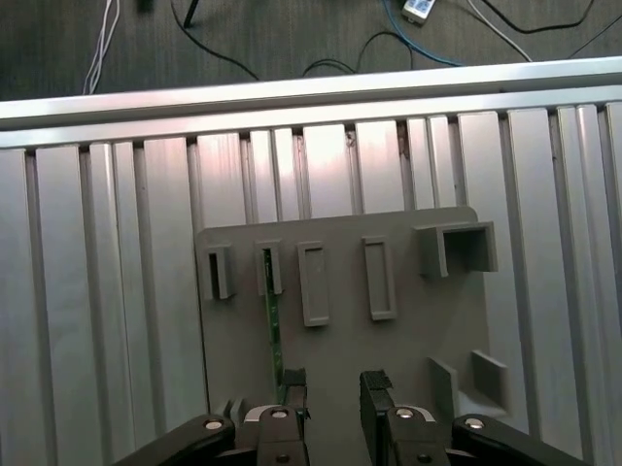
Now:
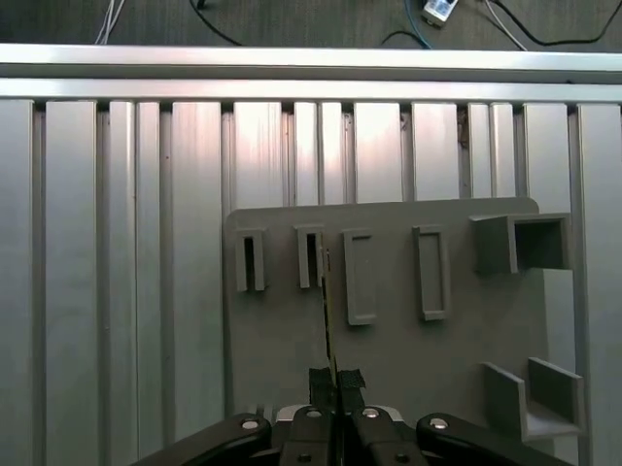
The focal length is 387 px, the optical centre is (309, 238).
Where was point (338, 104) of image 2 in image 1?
[289, 129]
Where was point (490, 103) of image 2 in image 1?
[426, 116]
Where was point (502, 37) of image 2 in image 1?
[484, 28]
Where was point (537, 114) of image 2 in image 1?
[471, 123]
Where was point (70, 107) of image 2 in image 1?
[56, 152]
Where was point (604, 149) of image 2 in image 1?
[535, 150]
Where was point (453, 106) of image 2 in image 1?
[393, 122]
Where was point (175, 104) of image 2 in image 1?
[146, 142]
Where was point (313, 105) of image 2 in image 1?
[267, 132]
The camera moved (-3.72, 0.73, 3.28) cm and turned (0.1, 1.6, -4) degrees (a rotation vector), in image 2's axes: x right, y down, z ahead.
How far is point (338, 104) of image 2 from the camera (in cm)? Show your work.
In image 1: (289, 129)
Lens distortion: small
With the camera's turn undone = (289, 129) rotated by (-0.1, -1.6, 4) degrees = (286, 128)
Shift in x = 286 - 338 = -52 px
Pixels from centre = 286 - 309 = -23 px
Depth = (focal length * move right - pixels from centre * move ahead) / shift = (387 * (-3.72) - (-23) * 3.28) / (-52) = (-1439.64 - (-75.44)) / (-52) = -1364.2 / (-52) = 26.2 cm
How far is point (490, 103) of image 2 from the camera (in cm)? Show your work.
In image 1: (426, 116)
Lens distortion: small
With the camera's turn undone = (426, 116) rotated by (-0.1, -1.6, 4) degrees = (422, 126)
Shift in x = 422 - 490 = -68 px
Pixels from centre = 422 - 309 = 113 px
Depth = (focal length * move right - pixels from centre * move ahead) / shift = (387 * (-3.72) - 113 * 3.28) / (-68) = (-1439.64 - 370.64) / (-68) = -1810.28 / (-68) = 26.6 cm
